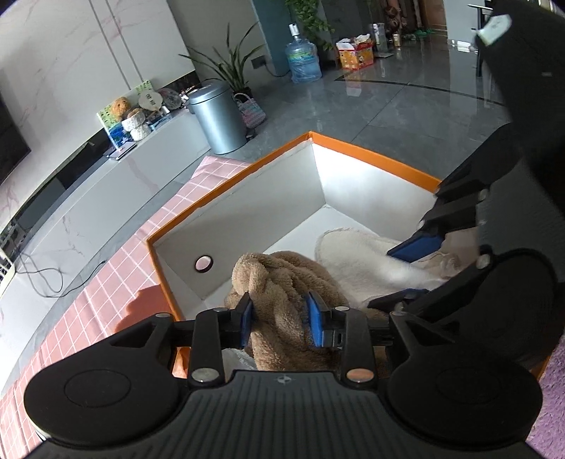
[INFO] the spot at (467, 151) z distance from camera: 99.6 cm
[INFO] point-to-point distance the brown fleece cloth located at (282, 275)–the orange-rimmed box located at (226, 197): 14.0 cm
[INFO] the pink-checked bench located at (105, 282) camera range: 37.2 cm
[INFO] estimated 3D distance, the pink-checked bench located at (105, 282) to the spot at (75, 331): 10.6 cm
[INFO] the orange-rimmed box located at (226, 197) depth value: 25.9 cm
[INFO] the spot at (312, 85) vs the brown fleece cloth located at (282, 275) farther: The spot at (312, 85)
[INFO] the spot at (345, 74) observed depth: 205.0 cm
